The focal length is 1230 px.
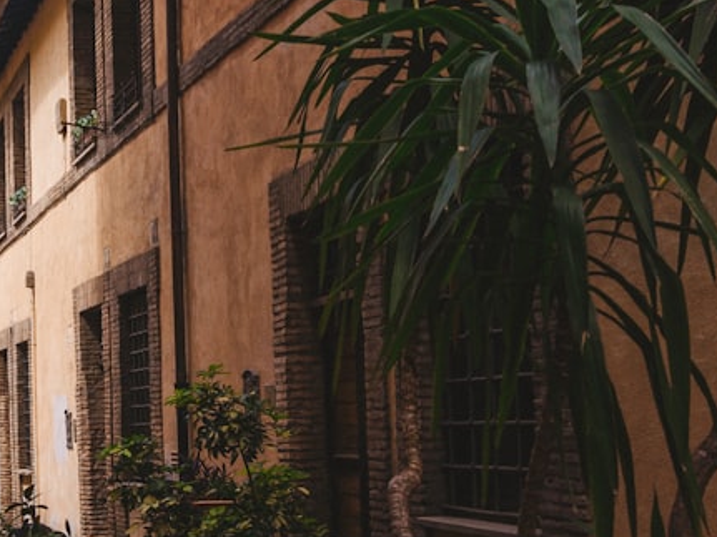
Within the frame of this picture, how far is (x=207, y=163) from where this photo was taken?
9221 millimetres

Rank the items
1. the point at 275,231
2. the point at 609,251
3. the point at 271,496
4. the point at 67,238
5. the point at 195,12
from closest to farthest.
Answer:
the point at 609,251, the point at 271,496, the point at 275,231, the point at 195,12, the point at 67,238

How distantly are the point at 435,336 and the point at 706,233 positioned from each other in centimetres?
86

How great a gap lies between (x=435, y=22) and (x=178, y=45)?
7150 millimetres

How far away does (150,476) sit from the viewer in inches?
297

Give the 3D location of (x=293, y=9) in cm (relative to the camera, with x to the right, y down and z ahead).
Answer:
(-42, -162, 784)

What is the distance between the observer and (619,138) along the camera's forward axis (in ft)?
8.48

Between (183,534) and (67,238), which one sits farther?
(67,238)

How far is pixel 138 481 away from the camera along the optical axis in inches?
314

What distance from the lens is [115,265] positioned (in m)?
11.3

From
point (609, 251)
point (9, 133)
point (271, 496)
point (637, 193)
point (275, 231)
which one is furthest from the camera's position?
point (9, 133)

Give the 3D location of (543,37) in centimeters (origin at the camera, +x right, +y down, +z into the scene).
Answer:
(41, -52, 292)

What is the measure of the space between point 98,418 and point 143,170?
2892 millimetres

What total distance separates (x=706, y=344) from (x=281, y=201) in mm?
3553

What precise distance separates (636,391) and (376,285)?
6.92 feet

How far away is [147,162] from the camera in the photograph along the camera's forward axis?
10.5 metres

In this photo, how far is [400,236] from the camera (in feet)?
10.5

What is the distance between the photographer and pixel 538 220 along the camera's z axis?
2976 mm

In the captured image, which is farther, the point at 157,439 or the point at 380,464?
the point at 157,439

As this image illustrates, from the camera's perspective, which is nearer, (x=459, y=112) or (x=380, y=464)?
(x=459, y=112)

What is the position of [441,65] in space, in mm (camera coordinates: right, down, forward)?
(195, -486, 3049)

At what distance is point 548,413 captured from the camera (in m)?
3.23

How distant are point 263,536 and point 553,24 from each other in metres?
4.11
